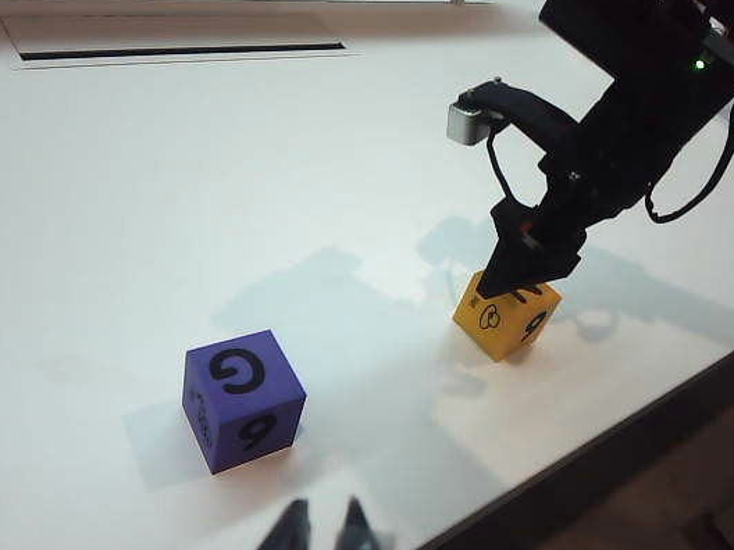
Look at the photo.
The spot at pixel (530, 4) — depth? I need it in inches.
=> 45.4
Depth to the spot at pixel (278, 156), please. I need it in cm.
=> 59.7
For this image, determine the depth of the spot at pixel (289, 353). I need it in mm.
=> 431
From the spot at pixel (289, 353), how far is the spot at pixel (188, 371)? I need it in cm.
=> 8.9
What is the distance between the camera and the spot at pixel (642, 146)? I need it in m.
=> 0.359
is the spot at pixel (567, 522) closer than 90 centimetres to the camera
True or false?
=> false
